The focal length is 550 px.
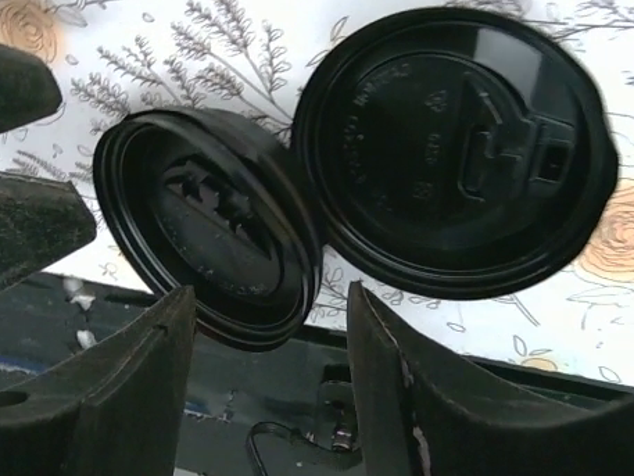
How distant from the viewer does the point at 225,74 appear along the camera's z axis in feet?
0.602

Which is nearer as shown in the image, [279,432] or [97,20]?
[97,20]

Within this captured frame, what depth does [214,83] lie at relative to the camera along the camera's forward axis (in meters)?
0.186

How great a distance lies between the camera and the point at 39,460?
5.1cm

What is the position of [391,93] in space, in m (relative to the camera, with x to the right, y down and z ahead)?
(0.023, -0.045, 0.170)

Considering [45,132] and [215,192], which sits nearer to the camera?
[215,192]

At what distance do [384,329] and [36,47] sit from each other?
170mm

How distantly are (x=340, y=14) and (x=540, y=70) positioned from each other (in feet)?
0.197

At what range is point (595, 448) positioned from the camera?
41mm

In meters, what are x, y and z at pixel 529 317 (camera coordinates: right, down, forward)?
(0.078, 0.029, 0.206)

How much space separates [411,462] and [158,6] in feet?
0.523

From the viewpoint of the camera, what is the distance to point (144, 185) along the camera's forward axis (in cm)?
19.8

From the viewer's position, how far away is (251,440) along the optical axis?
26.2 cm

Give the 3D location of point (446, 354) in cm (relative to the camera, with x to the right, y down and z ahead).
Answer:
(2.3, 2.1, 9.9)

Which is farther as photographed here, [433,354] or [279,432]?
[279,432]

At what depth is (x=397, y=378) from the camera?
3.52 inches

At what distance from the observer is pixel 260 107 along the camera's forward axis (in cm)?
18.7

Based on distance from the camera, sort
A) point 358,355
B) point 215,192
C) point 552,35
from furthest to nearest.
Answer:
1. point 215,192
2. point 552,35
3. point 358,355

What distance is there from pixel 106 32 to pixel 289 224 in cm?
9.8

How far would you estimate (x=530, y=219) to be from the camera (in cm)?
17.2

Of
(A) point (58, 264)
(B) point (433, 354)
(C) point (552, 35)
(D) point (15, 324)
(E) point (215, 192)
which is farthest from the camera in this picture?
(D) point (15, 324)

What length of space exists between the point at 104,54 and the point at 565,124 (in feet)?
0.505

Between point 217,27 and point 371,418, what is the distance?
5.13 inches
